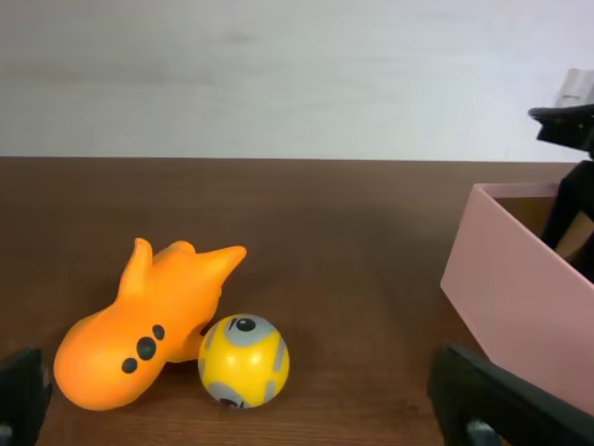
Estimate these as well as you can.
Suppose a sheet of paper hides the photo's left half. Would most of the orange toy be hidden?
yes
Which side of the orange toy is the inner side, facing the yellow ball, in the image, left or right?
right
